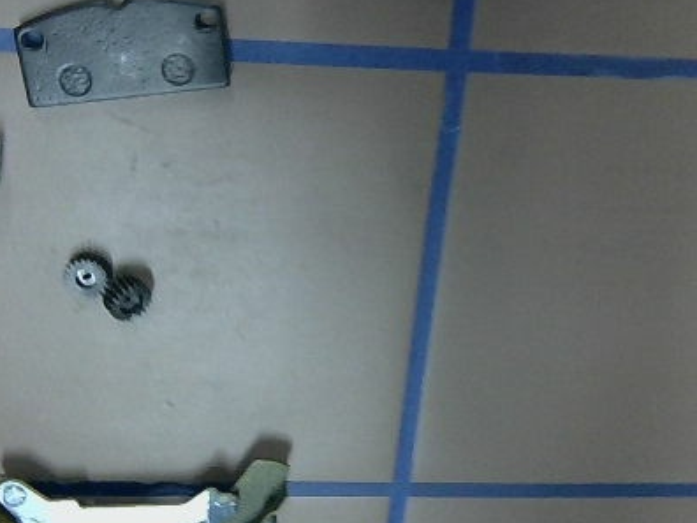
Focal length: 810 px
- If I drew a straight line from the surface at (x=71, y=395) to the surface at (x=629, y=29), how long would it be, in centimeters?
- Roughly 32.7 centimeters
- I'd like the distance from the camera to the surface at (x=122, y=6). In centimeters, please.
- Roughly 34.5 centimeters
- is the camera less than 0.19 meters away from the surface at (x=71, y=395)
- Nope
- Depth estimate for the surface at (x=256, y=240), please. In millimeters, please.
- Roughly 398 millimeters
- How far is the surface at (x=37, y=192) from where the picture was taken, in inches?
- Roughly 14.8 inches
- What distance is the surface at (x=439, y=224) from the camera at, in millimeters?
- Roughly 407 millimeters
